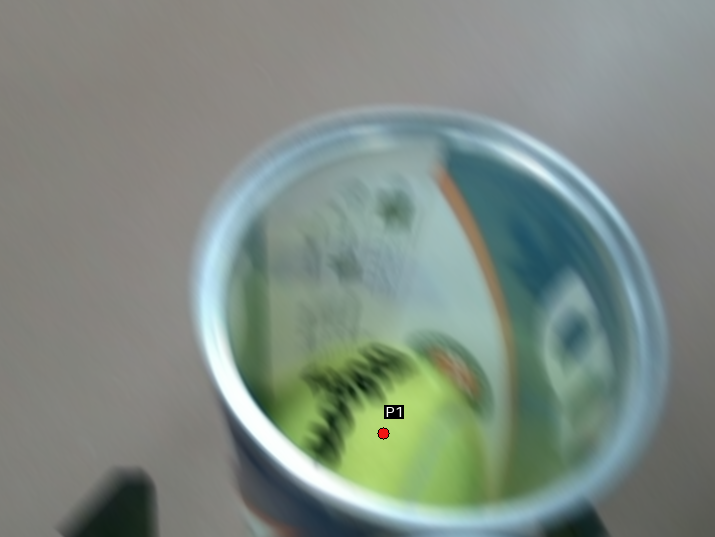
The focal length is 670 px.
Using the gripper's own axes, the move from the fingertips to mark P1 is 0.01 m to the right, 0.02 m up and 0.00 m forward.
